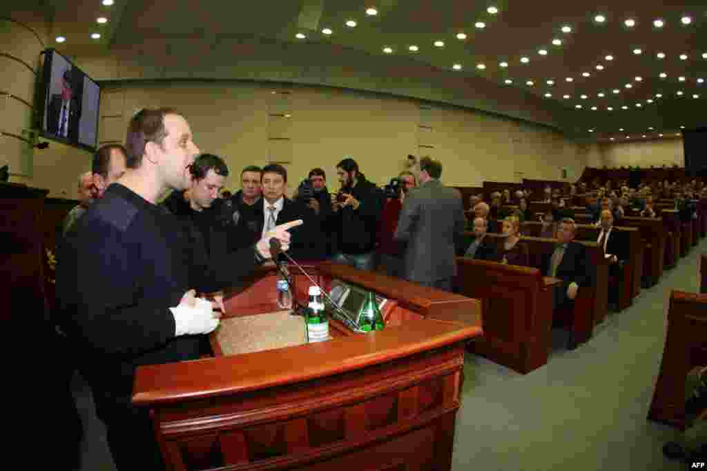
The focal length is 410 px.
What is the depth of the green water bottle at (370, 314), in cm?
150.5
